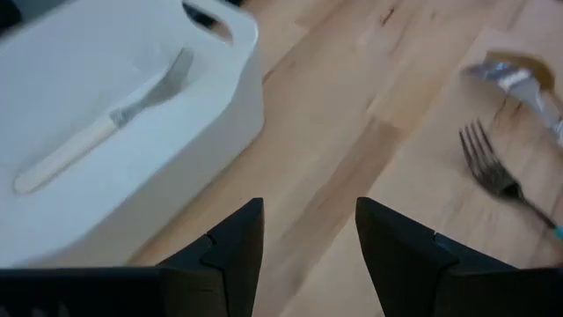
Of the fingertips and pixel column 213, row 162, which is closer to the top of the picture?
Pixel column 213, row 162 is closer to the top edge than the fingertips.
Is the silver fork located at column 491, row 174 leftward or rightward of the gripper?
Right, I think.
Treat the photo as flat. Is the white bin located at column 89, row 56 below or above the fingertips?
The white bin located at column 89, row 56 appears above the fingertips in the photo.
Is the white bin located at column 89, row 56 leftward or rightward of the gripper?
Left, I think.
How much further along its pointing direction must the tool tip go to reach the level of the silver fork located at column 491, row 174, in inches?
Around 3.1 in forward.
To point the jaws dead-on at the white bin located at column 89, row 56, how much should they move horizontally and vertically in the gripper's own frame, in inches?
Go 6.3 in left and 2.2 in up.
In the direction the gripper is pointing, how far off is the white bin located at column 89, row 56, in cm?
I'd say 13.3 cm.
